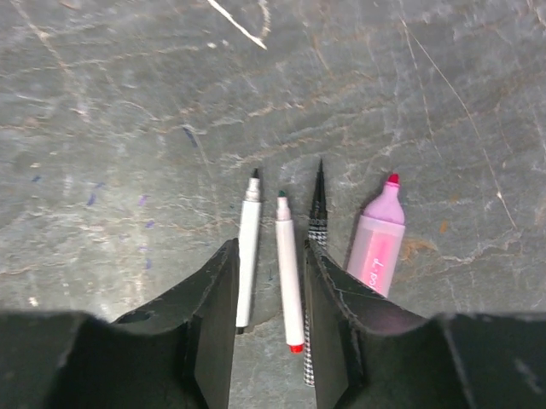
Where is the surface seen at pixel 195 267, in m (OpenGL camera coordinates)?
(-0.042, -0.034, -0.200)

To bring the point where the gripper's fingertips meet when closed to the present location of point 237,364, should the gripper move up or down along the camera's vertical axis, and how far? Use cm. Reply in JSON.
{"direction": "down", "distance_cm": 7.1}

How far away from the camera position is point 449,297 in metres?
0.201

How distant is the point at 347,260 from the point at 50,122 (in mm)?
176

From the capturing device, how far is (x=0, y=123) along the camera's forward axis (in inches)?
7.73

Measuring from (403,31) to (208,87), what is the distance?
0.351ft

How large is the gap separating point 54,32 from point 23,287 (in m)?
0.138

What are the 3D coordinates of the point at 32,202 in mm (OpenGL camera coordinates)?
(-130, 1, -199)

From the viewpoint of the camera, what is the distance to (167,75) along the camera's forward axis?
19.5 centimetres

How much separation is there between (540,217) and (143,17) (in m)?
0.239

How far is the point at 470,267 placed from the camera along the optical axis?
0.200 metres

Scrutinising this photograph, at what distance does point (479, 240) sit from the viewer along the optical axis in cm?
19.9

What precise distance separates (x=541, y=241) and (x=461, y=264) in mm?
45

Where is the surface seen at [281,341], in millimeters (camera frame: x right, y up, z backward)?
(5, -75, -203)

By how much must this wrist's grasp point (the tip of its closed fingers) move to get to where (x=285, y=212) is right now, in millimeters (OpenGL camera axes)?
(7, 13, -45)

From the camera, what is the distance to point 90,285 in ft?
0.659

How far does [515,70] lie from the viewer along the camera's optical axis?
0.194 meters

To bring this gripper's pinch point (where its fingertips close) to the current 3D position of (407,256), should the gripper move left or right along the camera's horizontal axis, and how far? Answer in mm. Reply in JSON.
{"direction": "right", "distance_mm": 74}

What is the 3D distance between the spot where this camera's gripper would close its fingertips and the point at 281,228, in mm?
45

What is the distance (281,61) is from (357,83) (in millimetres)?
42

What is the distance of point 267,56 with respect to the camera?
194mm

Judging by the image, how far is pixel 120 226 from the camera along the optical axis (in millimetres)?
199
